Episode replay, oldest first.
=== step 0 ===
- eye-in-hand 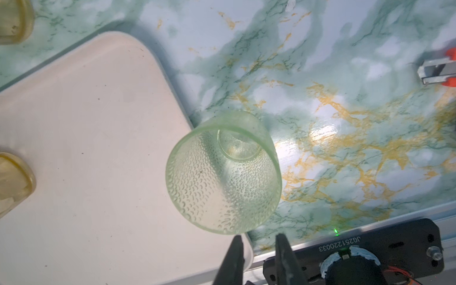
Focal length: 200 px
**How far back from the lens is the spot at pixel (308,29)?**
Approx. 0.151 m.

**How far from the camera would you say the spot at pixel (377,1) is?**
Approx. 0.134 m.

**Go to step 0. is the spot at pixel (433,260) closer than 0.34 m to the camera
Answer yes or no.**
Yes.

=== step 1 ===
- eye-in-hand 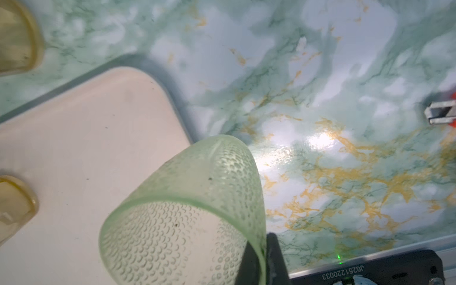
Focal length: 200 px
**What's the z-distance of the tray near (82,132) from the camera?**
Approx. 0.217 m.

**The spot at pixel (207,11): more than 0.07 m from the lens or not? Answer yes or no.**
Yes.

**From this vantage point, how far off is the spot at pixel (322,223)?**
Approx. 0.204 m.

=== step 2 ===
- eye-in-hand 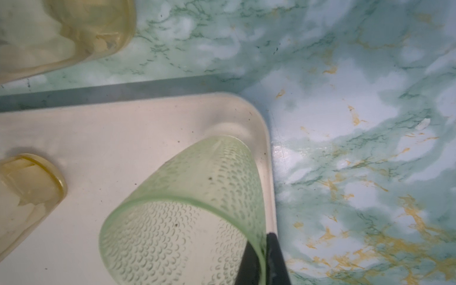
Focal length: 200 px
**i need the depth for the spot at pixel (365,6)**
Approx. 0.110 m.

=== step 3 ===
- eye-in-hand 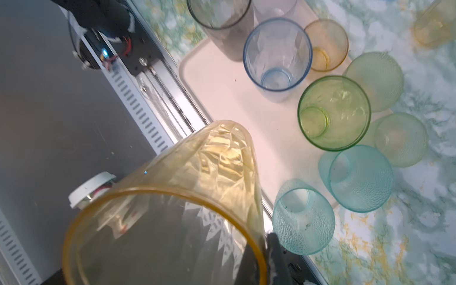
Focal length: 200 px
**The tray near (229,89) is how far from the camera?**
Approx. 0.381 m.

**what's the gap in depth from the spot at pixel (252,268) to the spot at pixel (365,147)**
Approx. 0.155 m.

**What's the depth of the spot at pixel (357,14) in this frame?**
Approx. 0.328 m.

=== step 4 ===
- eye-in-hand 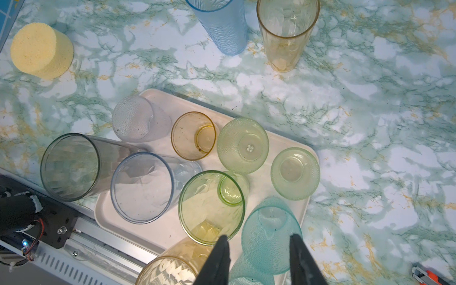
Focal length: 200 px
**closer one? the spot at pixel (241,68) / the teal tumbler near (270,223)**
The teal tumbler near (270,223).

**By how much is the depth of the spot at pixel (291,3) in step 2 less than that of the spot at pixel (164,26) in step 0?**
0.056 m.

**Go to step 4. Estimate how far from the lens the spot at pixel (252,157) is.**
Approx. 0.280 m.

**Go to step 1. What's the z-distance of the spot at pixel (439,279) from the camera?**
Approx. 0.188 m.

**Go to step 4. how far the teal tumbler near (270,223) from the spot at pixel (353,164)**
Approx. 0.202 m.

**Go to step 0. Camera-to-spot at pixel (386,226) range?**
Approx. 0.200 m.

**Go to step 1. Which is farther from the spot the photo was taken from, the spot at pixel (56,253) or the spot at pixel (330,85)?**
The spot at pixel (56,253).

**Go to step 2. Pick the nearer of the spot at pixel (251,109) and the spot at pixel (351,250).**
The spot at pixel (251,109).

